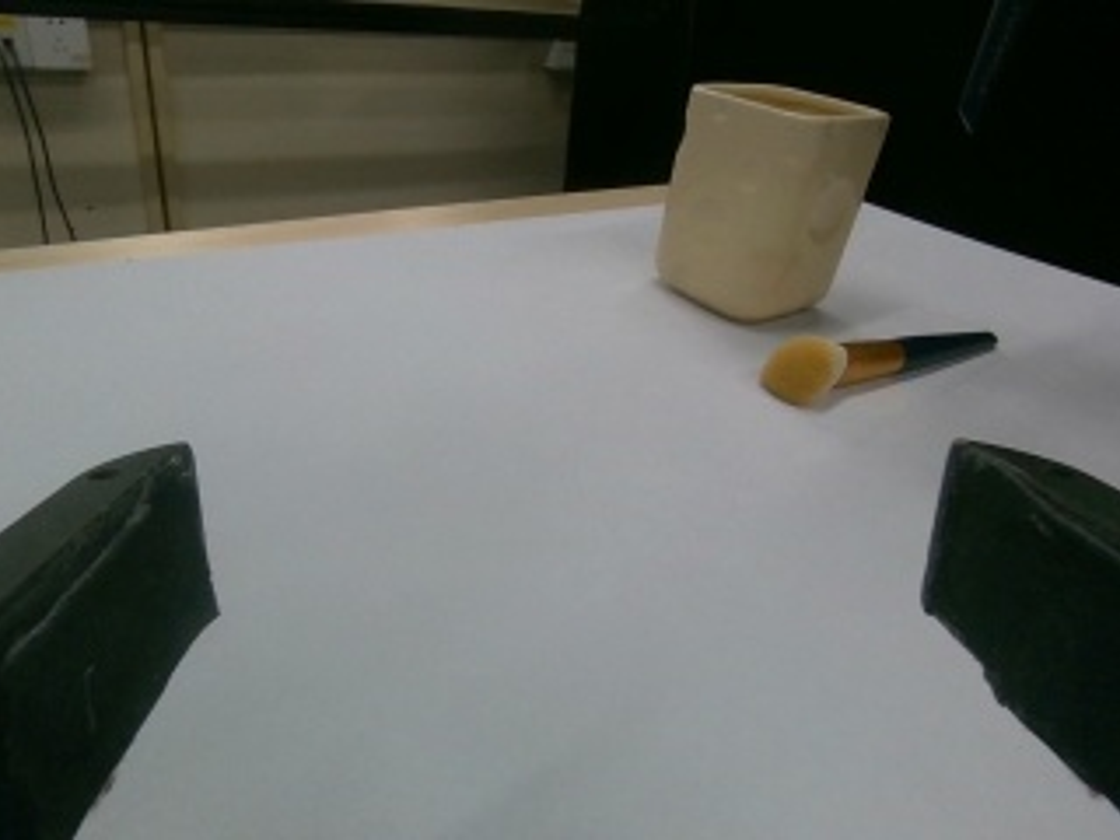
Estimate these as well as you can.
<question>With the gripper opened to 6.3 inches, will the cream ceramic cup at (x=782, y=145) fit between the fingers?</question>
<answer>yes</answer>
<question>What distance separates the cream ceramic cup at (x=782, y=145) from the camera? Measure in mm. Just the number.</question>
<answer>360</answer>
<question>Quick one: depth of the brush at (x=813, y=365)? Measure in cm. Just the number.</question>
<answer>33.7</answer>
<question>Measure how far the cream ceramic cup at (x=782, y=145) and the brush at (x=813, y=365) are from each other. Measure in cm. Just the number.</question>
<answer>10.9</answer>
